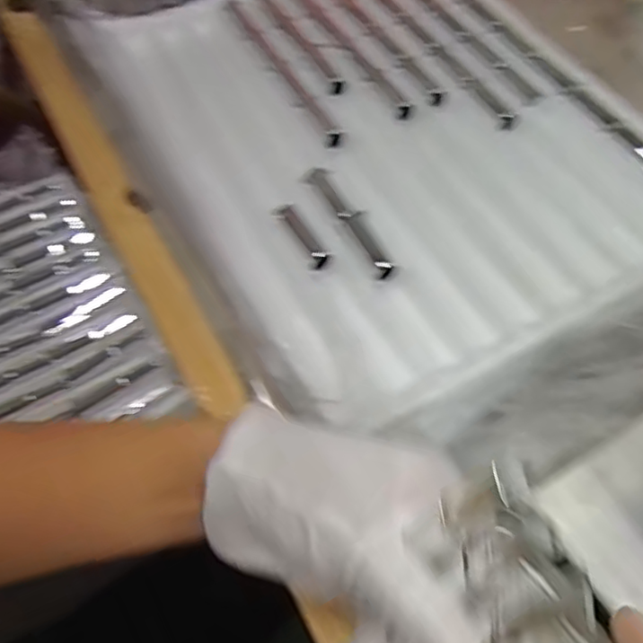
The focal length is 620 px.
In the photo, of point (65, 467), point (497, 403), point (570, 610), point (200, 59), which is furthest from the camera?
point (200, 59)

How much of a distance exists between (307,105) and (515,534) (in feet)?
1.210

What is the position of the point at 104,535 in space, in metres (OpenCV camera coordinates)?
(-0.095, 0.095, 0.278)

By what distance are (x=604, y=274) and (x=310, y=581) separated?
0.263m

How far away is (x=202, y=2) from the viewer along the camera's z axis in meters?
0.564

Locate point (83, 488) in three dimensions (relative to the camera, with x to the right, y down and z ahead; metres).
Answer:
(-0.103, 0.073, 0.274)

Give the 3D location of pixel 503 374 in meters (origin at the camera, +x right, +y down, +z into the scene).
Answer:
(0.104, 0.030, 0.347)

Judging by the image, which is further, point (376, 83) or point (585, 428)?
point (376, 83)

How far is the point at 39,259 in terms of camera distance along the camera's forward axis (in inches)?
24.85

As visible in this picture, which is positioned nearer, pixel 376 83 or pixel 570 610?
pixel 570 610

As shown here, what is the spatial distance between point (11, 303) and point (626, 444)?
546 millimetres

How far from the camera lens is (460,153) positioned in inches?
17.64

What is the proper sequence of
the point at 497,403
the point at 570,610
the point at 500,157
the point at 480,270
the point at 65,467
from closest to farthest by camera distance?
the point at 570,610
the point at 65,467
the point at 497,403
the point at 480,270
the point at 500,157

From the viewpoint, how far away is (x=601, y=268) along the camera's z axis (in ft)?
1.254

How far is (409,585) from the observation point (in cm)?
20.0

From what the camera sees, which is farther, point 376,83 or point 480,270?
point 376,83

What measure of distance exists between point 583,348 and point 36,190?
1.926ft

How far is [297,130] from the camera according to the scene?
45.5 cm

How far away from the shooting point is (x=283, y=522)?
217 millimetres

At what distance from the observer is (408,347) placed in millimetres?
359

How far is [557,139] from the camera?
1.453 ft

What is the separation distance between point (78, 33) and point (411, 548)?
1.688ft

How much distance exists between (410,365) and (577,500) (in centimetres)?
11.4
